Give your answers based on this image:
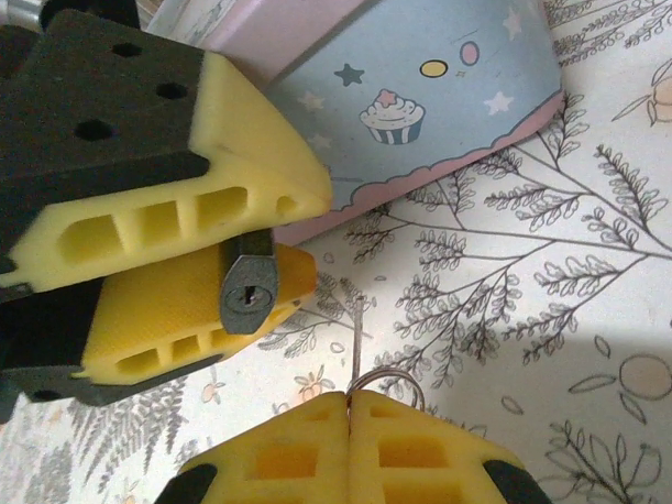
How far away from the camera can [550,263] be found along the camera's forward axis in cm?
10.6

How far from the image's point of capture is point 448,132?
118 millimetres

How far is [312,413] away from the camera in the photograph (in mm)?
81

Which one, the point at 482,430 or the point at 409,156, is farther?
the point at 409,156

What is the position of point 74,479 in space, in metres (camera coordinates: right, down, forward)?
(-0.149, 0.130, 0.245)

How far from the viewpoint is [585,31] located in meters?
0.126

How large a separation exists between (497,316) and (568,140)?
0.053m

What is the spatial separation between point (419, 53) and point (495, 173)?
4.8cm

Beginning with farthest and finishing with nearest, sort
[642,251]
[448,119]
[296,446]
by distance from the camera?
[448,119]
[642,251]
[296,446]

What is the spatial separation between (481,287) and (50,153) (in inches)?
3.97

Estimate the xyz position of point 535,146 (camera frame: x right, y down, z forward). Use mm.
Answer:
(58, -30, 123)

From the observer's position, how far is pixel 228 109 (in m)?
0.082

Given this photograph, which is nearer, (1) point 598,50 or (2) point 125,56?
(2) point 125,56

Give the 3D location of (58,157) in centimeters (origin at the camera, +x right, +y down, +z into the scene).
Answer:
(-4.1, -1.4, 6.4)

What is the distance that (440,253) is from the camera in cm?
13.1

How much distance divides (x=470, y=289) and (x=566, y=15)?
9.4cm

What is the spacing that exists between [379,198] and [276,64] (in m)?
0.059

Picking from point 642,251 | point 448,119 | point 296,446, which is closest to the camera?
point 296,446

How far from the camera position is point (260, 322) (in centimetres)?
10.7

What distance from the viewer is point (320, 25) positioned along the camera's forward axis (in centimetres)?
9.0

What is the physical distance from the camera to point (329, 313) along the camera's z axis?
0.154m

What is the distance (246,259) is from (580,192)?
0.277ft

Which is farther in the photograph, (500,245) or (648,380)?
(500,245)
